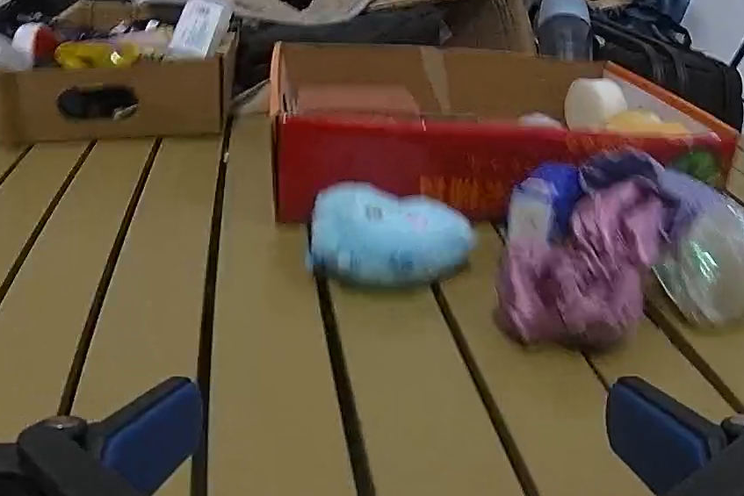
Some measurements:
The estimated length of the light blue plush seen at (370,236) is 0.084 meters.
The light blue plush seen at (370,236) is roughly 0.049 meters across.
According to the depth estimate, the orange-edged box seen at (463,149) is 0.395 meters from the camera.
